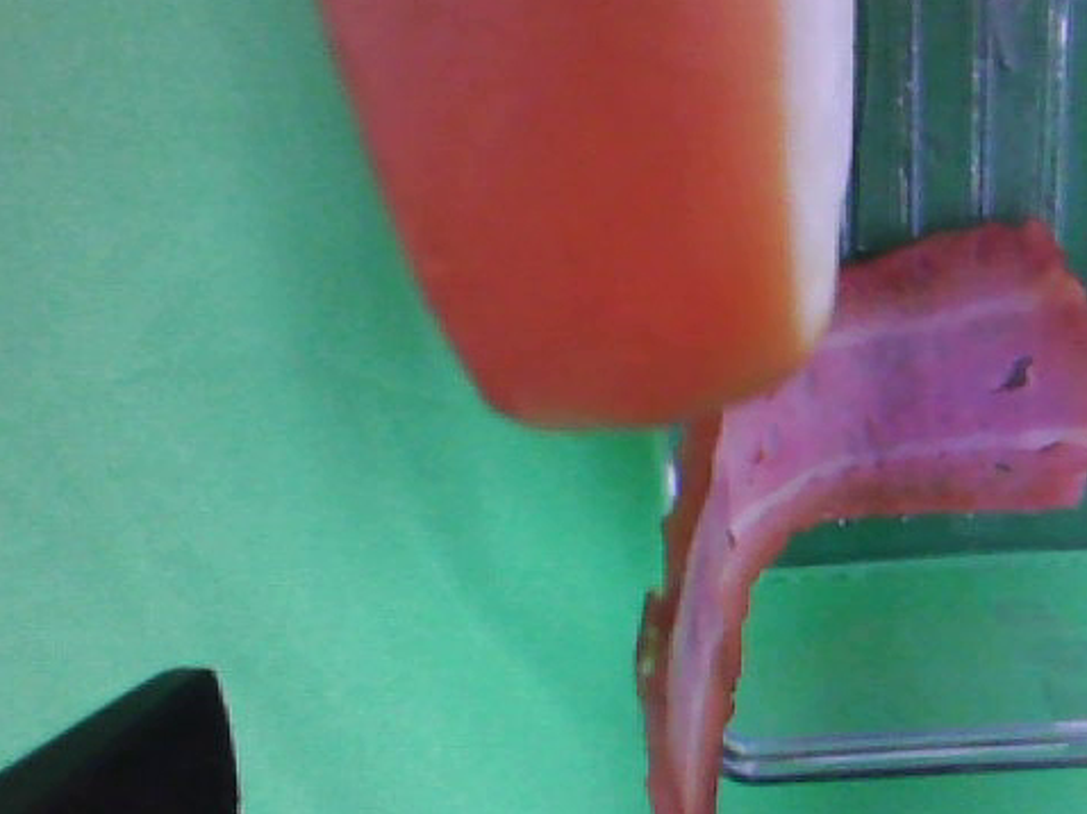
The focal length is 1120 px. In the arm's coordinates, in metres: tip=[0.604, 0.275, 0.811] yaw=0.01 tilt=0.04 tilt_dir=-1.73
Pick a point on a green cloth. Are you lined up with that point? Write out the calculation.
Green cloth: pixel (235, 462)
Where the gripper would land: (681, 736)
Error right in the image ≈ -0.076 m
Error up in the image ≈ -0.003 m
Image right, in the arm's axes = (cos(yaw), sin(yaw)) = (cos(0.01), sin(0.01)) = (1.000, 0.010)
Image up, in the arm's axes = (-sin(yaw), cos(yaw)) = (-0.010, 1.000)
Move = error right * image right + error up * image up = -0.076 * (1.000, 0.010) + (-0.003) * (-0.010, 1.000) = (-0.076, -0.004) m
New position = tip + move = (0.604, 0.275) + (-0.076, -0.004) = (0.528, 0.271) m
Distance to move = sqrt((-0.076)^2 + (-0.004)^2) = 0.076 m
Lined up (within 0.02 m)? 0.076 >= 0.02, so no
